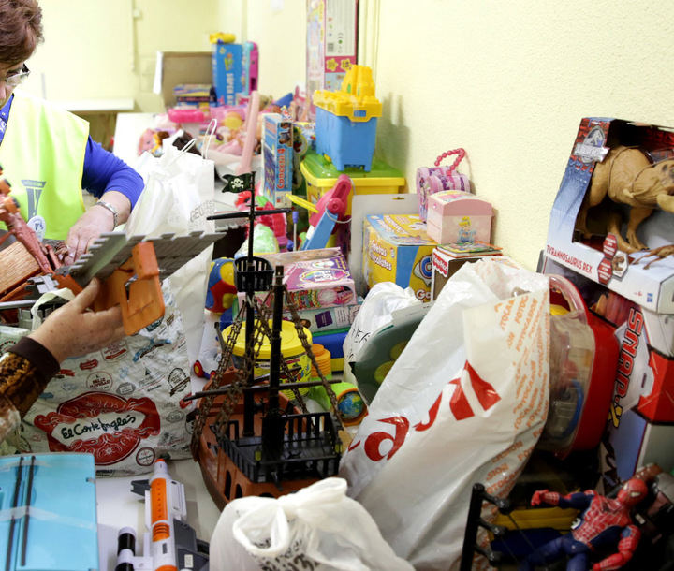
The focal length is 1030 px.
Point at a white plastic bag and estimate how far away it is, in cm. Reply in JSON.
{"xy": [455, 410], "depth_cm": 137.7}
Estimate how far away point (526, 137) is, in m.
1.834
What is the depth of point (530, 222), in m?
1.834
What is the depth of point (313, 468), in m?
1.489
